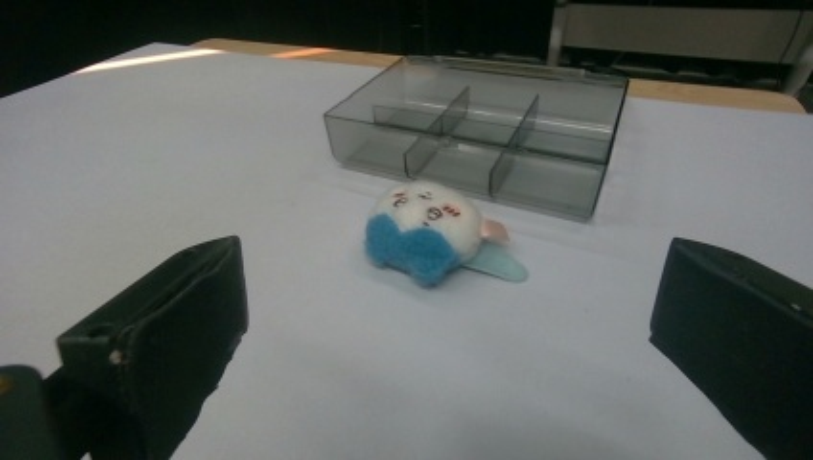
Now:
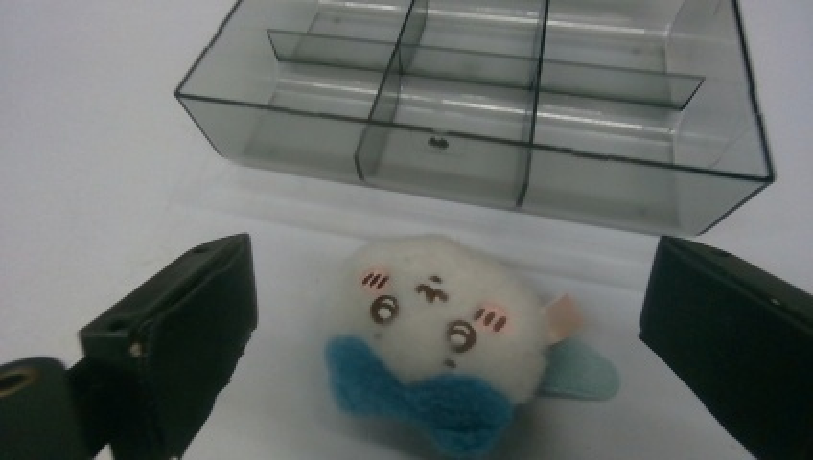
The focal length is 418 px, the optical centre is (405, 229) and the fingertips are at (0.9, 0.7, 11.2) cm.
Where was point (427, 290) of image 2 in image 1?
[423, 196]
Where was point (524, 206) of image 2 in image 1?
[497, 199]
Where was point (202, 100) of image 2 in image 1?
[336, 118]
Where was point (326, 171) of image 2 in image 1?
[389, 174]
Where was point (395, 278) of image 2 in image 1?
[409, 193]
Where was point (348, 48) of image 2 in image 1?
[416, 118]
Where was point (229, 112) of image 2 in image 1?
[348, 127]
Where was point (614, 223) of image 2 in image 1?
[546, 209]
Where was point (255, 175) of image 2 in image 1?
[349, 173]
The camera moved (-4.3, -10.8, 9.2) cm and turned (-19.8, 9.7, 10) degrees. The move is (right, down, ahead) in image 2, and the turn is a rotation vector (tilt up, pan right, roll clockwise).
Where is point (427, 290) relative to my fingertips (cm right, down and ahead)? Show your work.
Same point in image 1: (423, 196)
Lens distortion: small
Without the rotation = (423, 196) rotated by (19.8, -9.7, -10) degrees = (330, 43)
Disparity in y = 43 - 290 = -247 px
Pixels from centre = 43 - 229 = -186 px
Depth = (focal length * move down - pixels from centre * move ahead) / disparity = (418 * (-10.8) - (-186) * 9.2) / (-247) = (-4514.4 - (-1711.2)) / (-247) = -2803.2 / (-247) = 11.3 cm
Right of the camera = (x - centre x) * depth / focal length = (427 - 405) * 11.3 / 418 = 0.6 cm
Down from the camera = (y - centre y) * depth / focal length = (290 - 229) * 11.3 / 418 = 1.6 cm
From the fingertips = (right, down, depth) - fingertips = (0.6, 1.6, 11.3) - (0.9, 0.7, 11.2) = (-0.3, 0.9, 0.1) cm
Between the fingers? yes
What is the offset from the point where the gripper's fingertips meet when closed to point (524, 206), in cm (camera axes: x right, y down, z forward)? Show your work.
Same point in image 1: (497, 199)
Lens distortion: small
Without the rotation = (497, 199) rotated by (19.8, -9.7, -10) degrees = (409, 36)
Disparity in y = 36 - 206 = -170 px
Pixels from centre = 36 - 229 = -193 px
Depth = (focal length * move down - pixels from centre * move ahead) / disparity = (418 * (-10.8) - (-193) * 9.2) / (-170) = (-4514.4 - (-1775.6)) / (-170) = -2738.8 / (-170) = 16.1 cm
Right of the camera = (x - centre x) * depth / focal length = (524 - 405) * 16.1 / 418 = 4.6 cm
Down from the camera = (y - centre y) * depth / focal length = (206 - 229) * 16.1 / 418 = -0.9 cm
From the fingertips = (right, down, depth) - fingertips = (4.6, -0.9, 16.1) - (0.9, 0.7, 11.2) = (3.7, -1.6, 4.9) cm
Between the fingers? no
